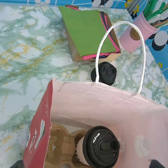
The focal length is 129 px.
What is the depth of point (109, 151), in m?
0.279
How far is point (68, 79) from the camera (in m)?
0.467
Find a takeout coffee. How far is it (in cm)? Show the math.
Location: (99, 147)
Edge pixels: (81, 139), (118, 157)
Size in the image = √((118 − 81)² + (157 − 139)²) = 41 px
Real size ≈ 8.8 cm
Depth = focal length × real size ÷ size in the image = 129 × 8.8 ÷ 41 = 27.7 cm
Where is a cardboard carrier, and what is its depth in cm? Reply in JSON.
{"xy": [59, 145], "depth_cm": 34.6}
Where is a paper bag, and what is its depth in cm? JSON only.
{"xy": [103, 103], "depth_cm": 25.0}
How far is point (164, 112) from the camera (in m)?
0.229
